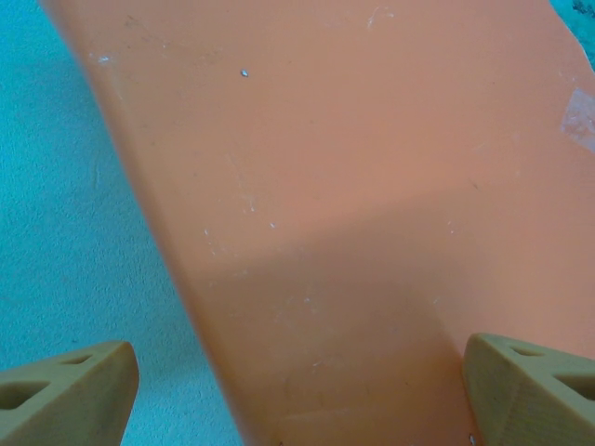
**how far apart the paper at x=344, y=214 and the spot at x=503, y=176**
around 5.4 cm

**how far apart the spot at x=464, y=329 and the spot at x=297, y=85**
around 8.2 cm

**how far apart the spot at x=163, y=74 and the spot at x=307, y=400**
around 9.0 cm

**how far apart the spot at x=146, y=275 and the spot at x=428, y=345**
around 10.8 cm

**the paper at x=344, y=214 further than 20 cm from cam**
no

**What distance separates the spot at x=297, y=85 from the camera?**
around 10.3 cm

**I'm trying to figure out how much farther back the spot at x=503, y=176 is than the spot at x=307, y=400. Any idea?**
around 2.5 cm

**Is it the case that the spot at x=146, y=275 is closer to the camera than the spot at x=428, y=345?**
no

